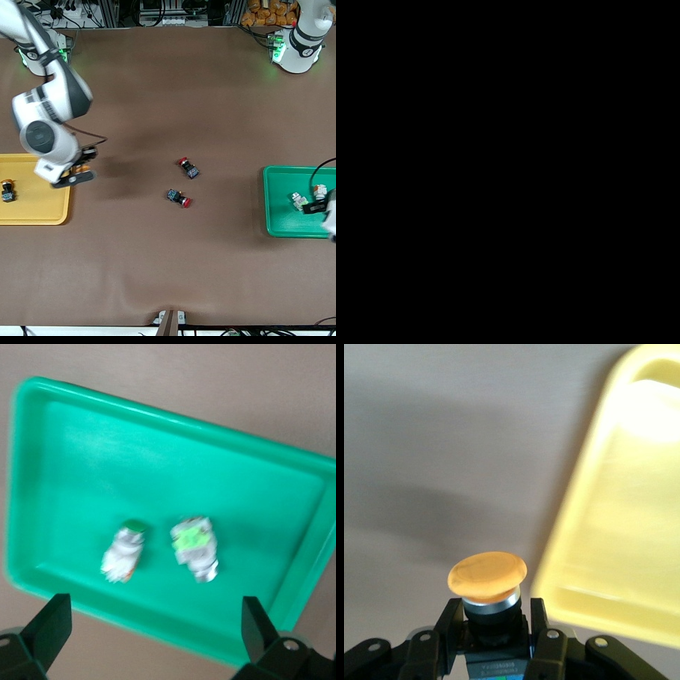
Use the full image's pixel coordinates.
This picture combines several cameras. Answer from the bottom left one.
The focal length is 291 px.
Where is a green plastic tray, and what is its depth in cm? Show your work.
Position in the image: (292, 500)
Edge pixels: (8, 483), (322, 573)
Apparent size = √((322 − 8)² + (573 − 483)²) = 327 px
Actual size ≈ 33.7 cm
Depth = focal length × actual size ÷ apparent size = 291 × 33.7 ÷ 327 = 30.0 cm
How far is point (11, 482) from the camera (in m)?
0.312
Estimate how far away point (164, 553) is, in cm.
33.5
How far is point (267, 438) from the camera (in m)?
0.257
